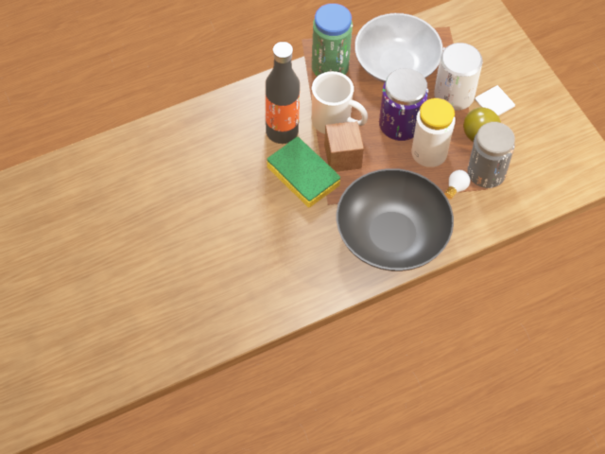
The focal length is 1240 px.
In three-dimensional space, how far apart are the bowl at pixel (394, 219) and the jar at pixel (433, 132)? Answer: Roughly 0.16 meters
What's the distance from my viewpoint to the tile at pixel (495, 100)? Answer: Roughly 2.27 meters
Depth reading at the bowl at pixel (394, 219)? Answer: Roughly 2.14 meters
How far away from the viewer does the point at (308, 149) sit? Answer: Roughly 2.18 meters
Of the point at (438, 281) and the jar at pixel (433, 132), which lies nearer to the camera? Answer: The jar at pixel (433, 132)
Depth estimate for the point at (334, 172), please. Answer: Roughly 2.16 meters
